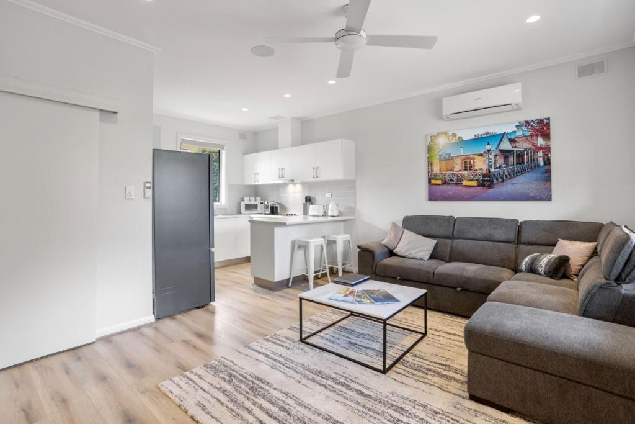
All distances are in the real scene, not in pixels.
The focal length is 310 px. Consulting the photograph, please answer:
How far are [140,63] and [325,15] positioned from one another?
1.81 metres

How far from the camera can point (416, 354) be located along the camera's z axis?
2.43 metres

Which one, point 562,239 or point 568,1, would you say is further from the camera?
point 562,239

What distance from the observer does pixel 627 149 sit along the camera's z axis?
3.04 metres

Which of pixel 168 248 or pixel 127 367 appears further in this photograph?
pixel 168 248

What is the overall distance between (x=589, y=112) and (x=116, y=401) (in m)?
4.74

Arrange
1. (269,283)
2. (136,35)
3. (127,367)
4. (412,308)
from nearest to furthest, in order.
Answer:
(127,367)
(136,35)
(412,308)
(269,283)

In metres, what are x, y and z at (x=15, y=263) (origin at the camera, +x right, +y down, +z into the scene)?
(-2.20, 0.37, 2.29)

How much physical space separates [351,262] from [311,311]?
1.80 metres

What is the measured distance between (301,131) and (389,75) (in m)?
2.34

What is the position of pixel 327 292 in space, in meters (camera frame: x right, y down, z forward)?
(0.08, 0.68, 2.67)

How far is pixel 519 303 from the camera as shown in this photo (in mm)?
2301

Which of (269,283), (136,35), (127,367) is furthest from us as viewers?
(269,283)

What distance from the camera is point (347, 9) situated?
2209 millimetres

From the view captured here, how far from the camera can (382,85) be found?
4.09 m

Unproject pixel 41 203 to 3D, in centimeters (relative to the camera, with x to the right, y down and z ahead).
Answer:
(-211, -7, 239)

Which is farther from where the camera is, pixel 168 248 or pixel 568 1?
pixel 168 248

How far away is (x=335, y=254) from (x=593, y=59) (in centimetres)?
386

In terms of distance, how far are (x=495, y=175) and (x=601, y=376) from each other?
2719mm

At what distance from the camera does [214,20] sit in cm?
260

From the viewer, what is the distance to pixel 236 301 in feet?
12.3

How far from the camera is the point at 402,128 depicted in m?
4.50

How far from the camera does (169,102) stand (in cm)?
471
